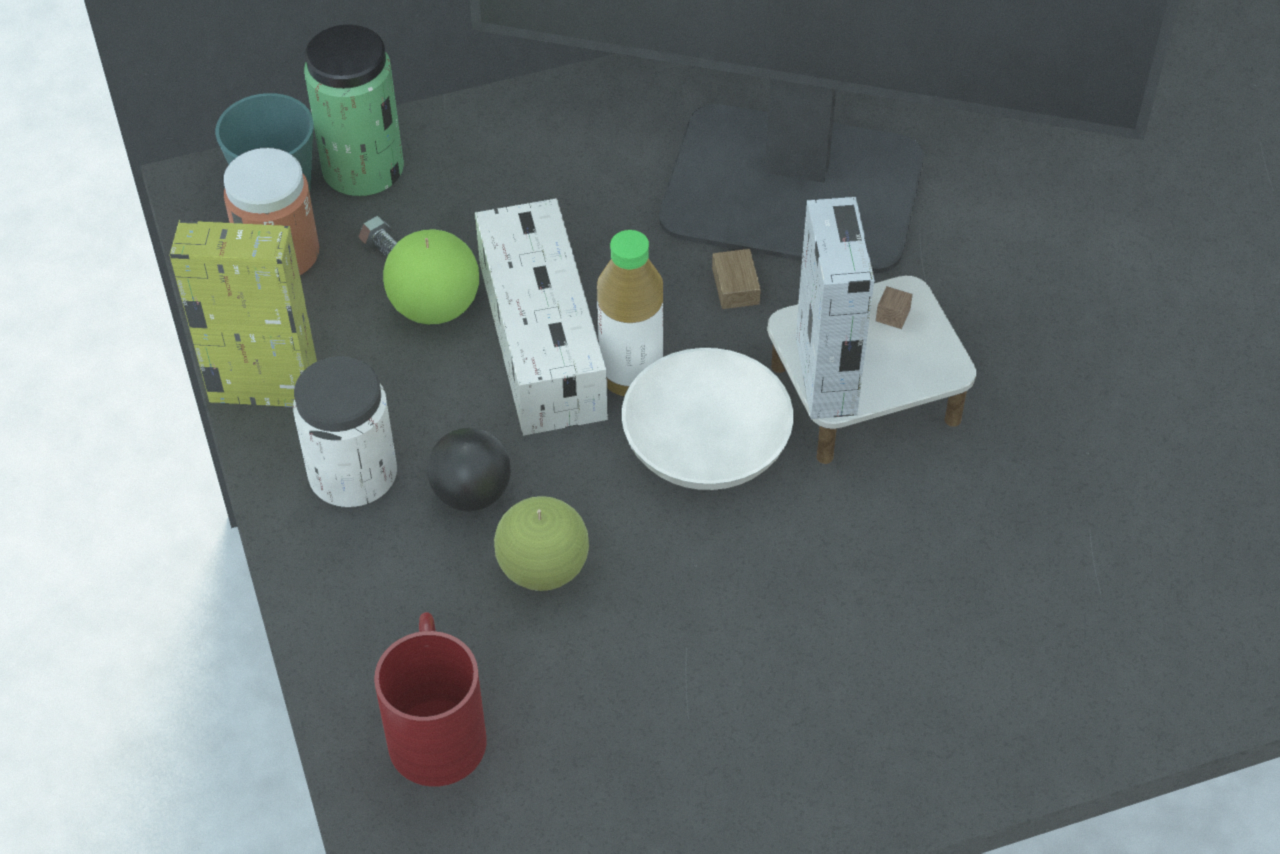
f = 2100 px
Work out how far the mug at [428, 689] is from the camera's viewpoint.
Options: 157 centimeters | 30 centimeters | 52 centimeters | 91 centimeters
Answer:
157 centimeters
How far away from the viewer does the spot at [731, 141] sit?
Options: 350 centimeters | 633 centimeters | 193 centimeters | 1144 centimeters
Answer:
193 centimeters
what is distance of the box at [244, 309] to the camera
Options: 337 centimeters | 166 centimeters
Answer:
166 centimeters
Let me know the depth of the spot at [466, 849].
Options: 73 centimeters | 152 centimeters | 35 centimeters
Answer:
152 centimeters
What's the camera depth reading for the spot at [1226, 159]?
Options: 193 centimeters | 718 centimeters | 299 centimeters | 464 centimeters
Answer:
193 centimeters
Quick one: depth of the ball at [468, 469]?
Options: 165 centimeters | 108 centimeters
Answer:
165 centimeters
